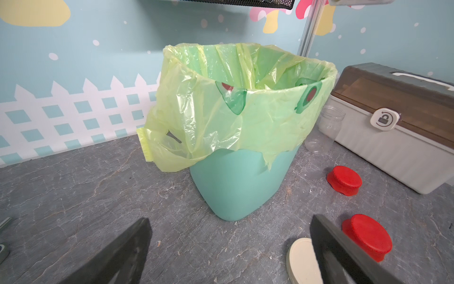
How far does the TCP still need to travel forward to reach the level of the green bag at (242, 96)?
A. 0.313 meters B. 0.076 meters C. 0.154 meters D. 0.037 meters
B. 0.076 meters

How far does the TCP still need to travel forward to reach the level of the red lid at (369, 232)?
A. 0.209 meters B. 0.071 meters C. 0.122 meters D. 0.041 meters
C. 0.122 meters

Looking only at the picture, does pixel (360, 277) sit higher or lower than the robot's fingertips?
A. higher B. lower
B. lower

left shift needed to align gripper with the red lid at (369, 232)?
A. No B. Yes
A. No

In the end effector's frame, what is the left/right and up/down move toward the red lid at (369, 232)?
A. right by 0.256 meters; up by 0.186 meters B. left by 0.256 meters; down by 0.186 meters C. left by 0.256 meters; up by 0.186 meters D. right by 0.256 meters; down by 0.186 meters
D. right by 0.256 meters; down by 0.186 meters

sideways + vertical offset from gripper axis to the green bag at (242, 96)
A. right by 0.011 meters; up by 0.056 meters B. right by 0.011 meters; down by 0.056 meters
A. right by 0.011 meters; up by 0.056 meters

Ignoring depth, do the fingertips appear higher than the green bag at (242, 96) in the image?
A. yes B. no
B. no

